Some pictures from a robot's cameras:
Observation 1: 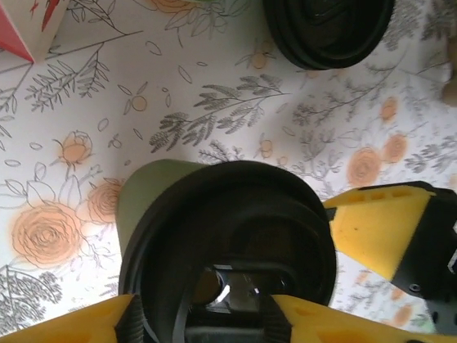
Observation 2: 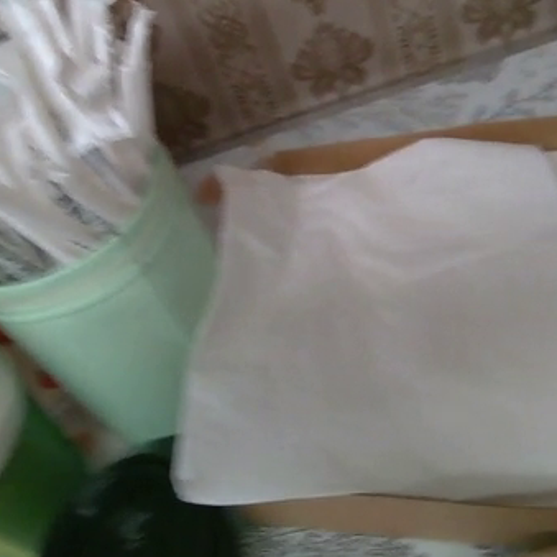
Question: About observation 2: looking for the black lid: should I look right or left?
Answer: Left

